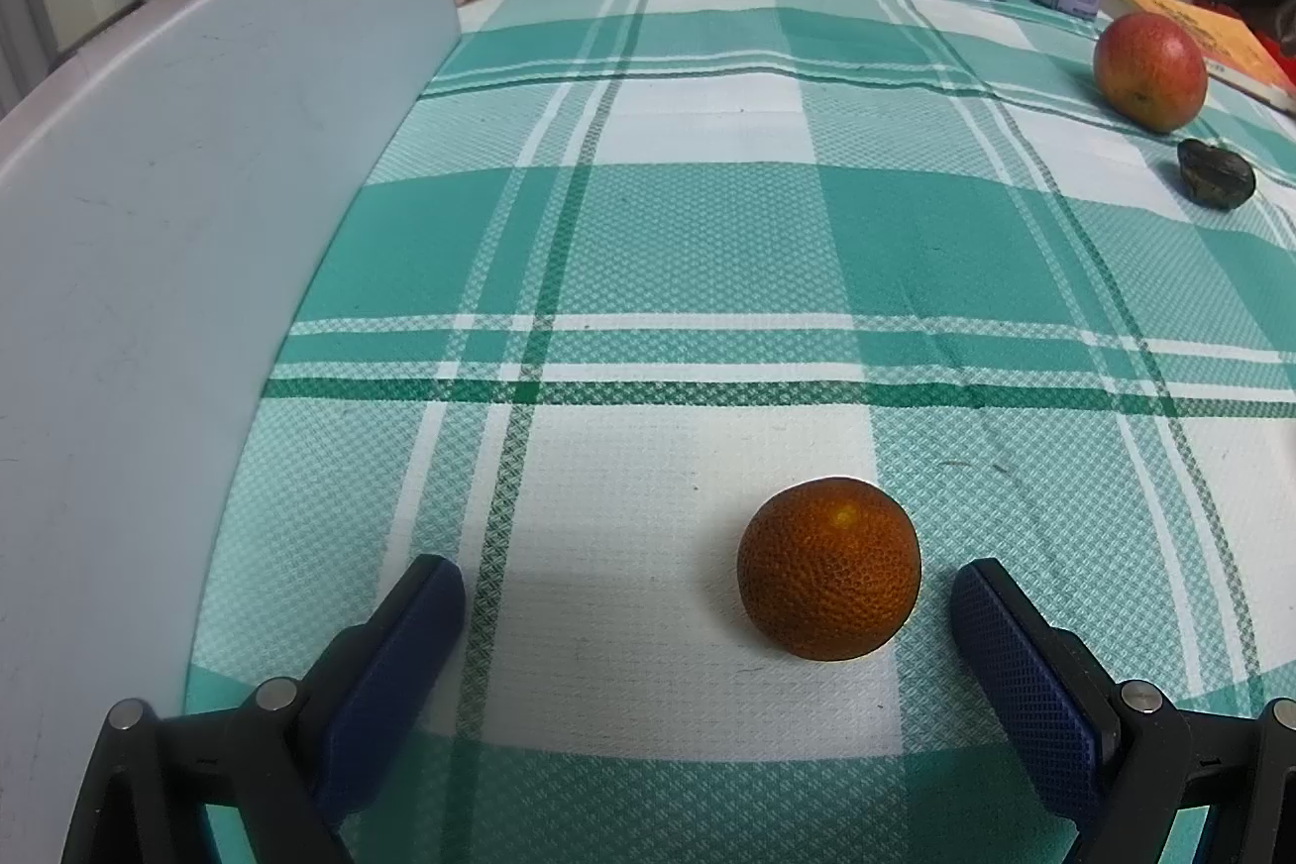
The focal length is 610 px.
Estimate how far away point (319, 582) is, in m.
0.11
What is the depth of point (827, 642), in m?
0.09
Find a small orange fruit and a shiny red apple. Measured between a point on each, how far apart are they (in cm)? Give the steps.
Small orange fruit: at (827, 556), depth ≈ 9.0 cm
Shiny red apple: at (1146, 59), depth ≈ 20.9 cm
Difference across the image ≈ 27.7 cm
Depth difference = 20.9 - 9.0 = 11.9 cm
Total distance = √(difference across the image² + depth difference²) = √(27.7² + 11.9²) = 30.1 cm
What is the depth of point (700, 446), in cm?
13.0
